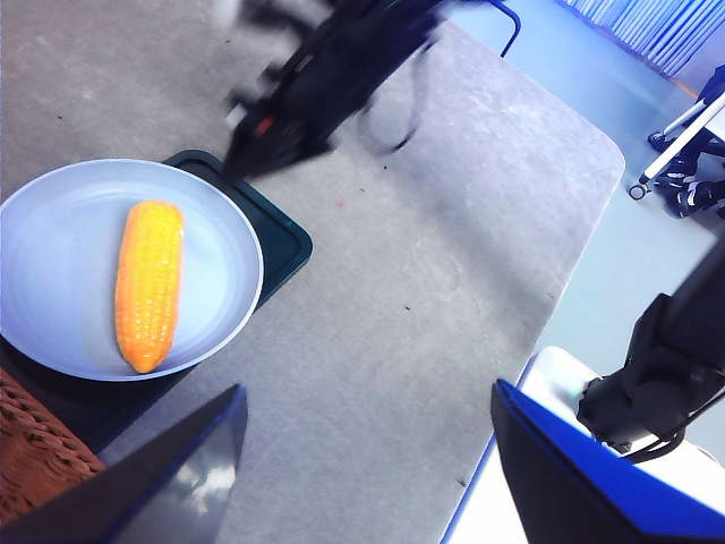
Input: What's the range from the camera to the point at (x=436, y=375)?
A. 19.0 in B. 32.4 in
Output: A.
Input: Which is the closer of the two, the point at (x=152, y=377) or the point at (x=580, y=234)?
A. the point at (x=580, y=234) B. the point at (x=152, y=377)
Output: B.
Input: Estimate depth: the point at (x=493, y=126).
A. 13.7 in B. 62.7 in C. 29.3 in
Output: C.
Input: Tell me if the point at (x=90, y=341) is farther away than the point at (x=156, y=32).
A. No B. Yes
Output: A.
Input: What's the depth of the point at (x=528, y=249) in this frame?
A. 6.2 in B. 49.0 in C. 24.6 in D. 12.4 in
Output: C.
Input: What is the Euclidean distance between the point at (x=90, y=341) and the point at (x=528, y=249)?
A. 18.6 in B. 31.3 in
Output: A.
